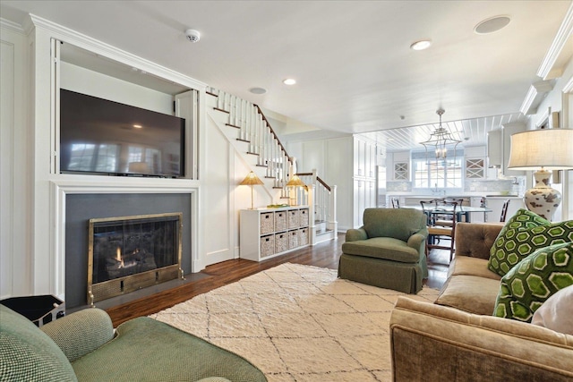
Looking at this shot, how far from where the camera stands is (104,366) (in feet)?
3.27

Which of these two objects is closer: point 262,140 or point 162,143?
point 162,143

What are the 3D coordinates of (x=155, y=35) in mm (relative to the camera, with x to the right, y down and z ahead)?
(-1212, -1440, 2561)

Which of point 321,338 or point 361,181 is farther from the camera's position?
point 361,181

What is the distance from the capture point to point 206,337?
2021mm

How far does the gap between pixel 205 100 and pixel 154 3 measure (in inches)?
67.4

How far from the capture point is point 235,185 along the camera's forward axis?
4.40 meters

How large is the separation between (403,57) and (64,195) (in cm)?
357

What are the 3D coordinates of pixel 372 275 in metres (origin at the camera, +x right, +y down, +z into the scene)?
(0.96, 0.93, 3.06)

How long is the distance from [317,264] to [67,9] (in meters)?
3.83

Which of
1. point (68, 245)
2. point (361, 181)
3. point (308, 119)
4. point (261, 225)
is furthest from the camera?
point (361, 181)

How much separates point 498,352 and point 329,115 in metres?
4.99

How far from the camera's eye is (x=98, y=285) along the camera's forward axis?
2701mm

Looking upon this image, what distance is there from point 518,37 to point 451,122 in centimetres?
352

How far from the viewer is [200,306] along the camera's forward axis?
2.56m

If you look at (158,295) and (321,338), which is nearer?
(321,338)

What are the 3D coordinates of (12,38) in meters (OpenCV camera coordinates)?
(-2.35, -1.30, 2.37)

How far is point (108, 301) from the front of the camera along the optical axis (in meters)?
2.69

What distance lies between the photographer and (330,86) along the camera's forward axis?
3801 millimetres

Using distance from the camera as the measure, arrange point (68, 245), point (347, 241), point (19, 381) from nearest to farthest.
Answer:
1. point (19, 381)
2. point (68, 245)
3. point (347, 241)

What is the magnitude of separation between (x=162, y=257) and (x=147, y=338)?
7.64 feet

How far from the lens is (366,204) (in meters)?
7.81

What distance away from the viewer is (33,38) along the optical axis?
7.69 ft
